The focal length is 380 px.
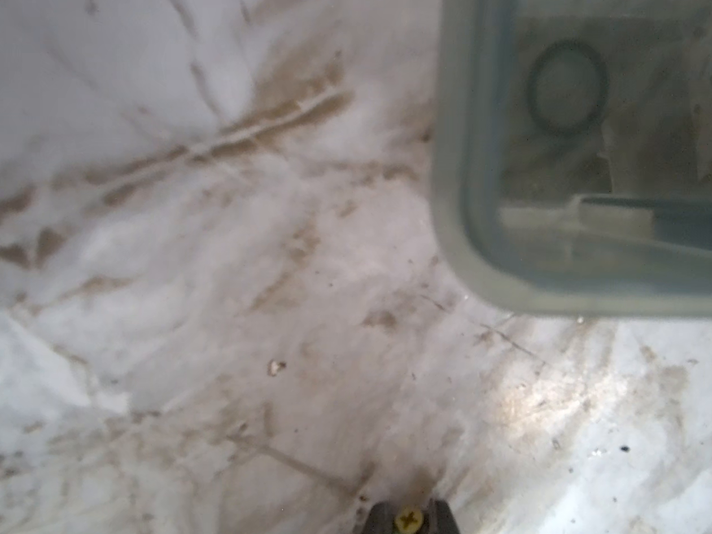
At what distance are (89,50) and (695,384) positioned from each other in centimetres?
14.1

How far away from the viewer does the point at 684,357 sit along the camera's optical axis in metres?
0.078

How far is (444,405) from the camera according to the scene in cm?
8.5

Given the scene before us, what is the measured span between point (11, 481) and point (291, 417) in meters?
0.067

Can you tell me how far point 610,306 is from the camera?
0.077 m

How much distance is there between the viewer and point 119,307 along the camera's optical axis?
88 millimetres

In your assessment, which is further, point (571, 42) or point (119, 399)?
point (119, 399)

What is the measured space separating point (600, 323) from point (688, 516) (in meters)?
0.060

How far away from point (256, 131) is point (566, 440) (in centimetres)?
9.4

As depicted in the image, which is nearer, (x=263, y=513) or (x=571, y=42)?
(x=571, y=42)

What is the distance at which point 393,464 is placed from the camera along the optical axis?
8.9 cm

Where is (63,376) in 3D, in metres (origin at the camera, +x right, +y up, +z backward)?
(-0.063, -0.023, -0.092)

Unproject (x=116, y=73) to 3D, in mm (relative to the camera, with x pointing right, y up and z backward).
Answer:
(-42, 32, -80)

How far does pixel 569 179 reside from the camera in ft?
0.238

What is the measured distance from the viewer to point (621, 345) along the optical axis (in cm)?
7.9

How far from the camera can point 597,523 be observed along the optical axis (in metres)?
0.086

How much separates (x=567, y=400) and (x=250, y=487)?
0.079 meters

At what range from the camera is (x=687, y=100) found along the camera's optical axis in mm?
69

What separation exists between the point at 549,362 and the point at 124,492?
4.12 inches

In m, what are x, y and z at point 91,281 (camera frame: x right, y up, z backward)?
(-0.053, -0.003, -0.087)
